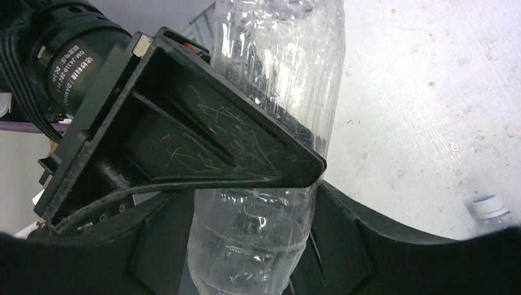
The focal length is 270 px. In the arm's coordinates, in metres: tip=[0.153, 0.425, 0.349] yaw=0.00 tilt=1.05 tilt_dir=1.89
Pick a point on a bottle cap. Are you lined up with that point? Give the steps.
Bottle cap: pixel (489, 207)
Spot straight below the gripper: (253, 179)
Error right in the picture ~ 0.168 m
Error up in the picture ~ -0.039 m
Picture right, in the arm's axes = (cos(yaw), sin(yaw)) = (cos(0.00), sin(0.00)) = (1.000, 0.000)
Picture up, in the arm's axes = (-sin(yaw), cos(yaw)) = (0.000, 1.000)
Move = error right * picture right + error up * picture up = 0.168 * (1.000, 0.000) + (-0.039) * (0.000, 1.000) = (0.168, -0.039) m
New position = tip + move = (0.153, 0.425) + (0.168, -0.039) = (0.321, 0.386) m
Length of the move = sqrt(0.168**2 + (-0.039)**2) = 0.172 m
Lined up (within 0.02 m)? 0.172 >= 0.02, so no
